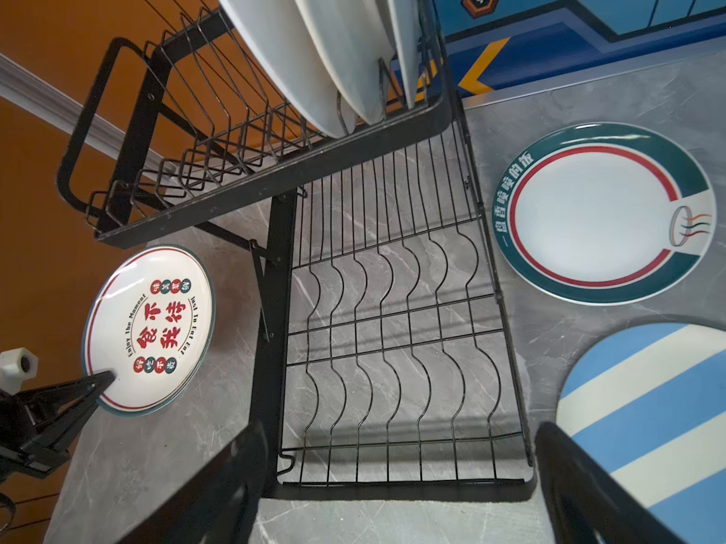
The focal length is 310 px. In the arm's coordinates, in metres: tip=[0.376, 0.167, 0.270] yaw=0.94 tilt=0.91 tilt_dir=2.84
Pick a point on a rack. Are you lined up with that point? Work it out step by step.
Rack: pixel (387, 405)
Spot straight below the gripper: (492, 404)
Offset right in the image ≈ -0.118 m
Offset up in the image ≈ -0.001 m
Image right, in the arm's axes = (cos(yaw), sin(yaw)) = (cos(0.94), sin(0.94)) = (0.590, 0.808)
Image up, in the arm's axes = (-sin(yaw), cos(yaw)) = (-0.808, 0.590)
Move = offset right · image right + offset up · image up = -0.118 · (0.590, 0.808) + (-0.001) · (-0.808, 0.590) = (-0.069, -0.096) m
New position = tip + move = (0.376, 0.167) + (-0.069, -0.096) = (0.307, 0.071) m
Distance to move = √((-0.069)² + (-0.096)²) = 0.118 m
Lined up (within 0.02 m)? 0.118 ≥ 0.02, so no
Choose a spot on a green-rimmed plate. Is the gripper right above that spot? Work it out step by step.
Green-rimmed plate: pixel (605, 205)
Spot straight below the gripper: (492, 404)
Offset right in the image ≈ 0.142 m
Offset up in the image ≈ 0.188 m
Image right, in the arm's axes = (cos(yaw), sin(yaw)) = (cos(0.94), sin(0.94)) = (0.590, 0.808)
Image up, in the arm's axes = (-sin(yaw), cos(yaw)) = (-0.808, 0.590)
Move = offset right · image right + offset up · image up = 0.142 · (0.590, 0.808) + 0.188 · (-0.808, 0.590) = (-0.068, 0.226) m
New position = tip + move = (0.376, 0.167) + (-0.068, 0.226) = (0.308, 0.393) m
Distance to move = √((-0.068)² + 0.226²) = 0.236 m
Lined up (within 0.02 m)? 0.236 ≥ 0.02, so no
